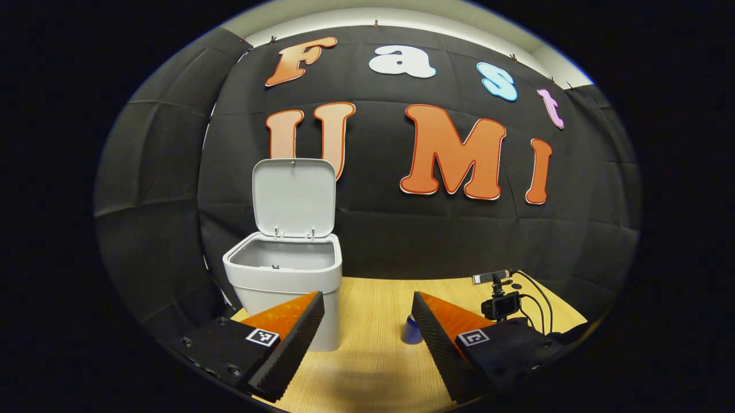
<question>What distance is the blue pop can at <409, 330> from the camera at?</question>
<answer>349 mm.</answer>
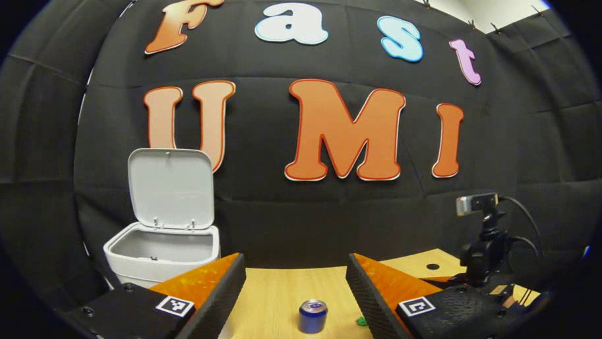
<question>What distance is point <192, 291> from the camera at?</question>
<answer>83 mm.</answer>
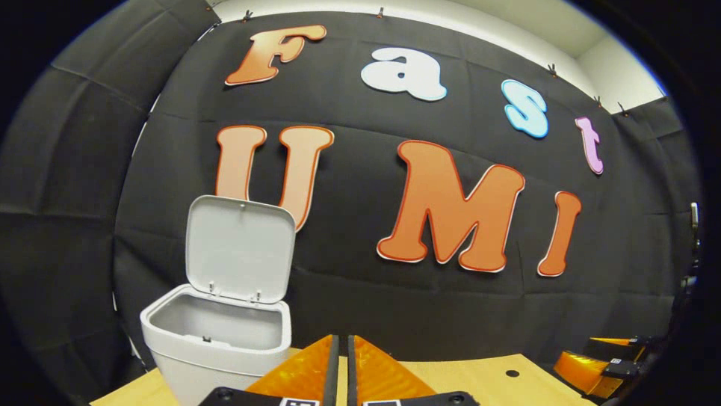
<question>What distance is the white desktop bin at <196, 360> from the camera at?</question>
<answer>183 mm.</answer>
